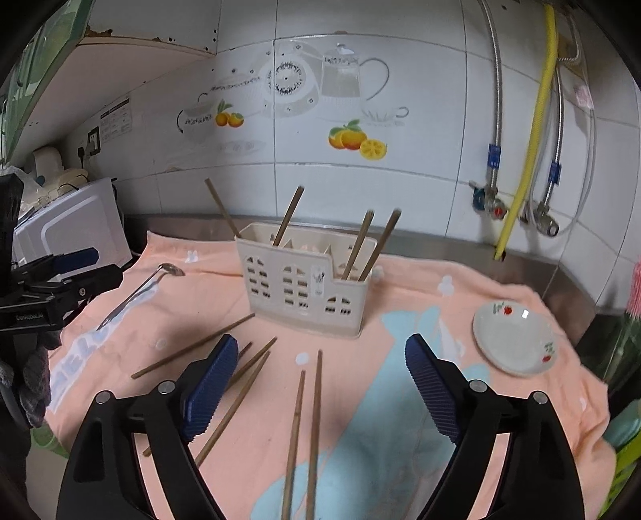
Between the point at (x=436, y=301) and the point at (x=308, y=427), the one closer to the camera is the point at (x=308, y=427).
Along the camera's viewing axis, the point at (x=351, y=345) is thirty-six centimetres out.
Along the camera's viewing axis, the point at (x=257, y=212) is forty-eight centimetres out.
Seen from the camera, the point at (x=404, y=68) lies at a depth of twenty-eight centimetres.
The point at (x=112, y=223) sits forty-five centimetres from the camera.
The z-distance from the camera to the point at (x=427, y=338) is thirty-seven centimetres.
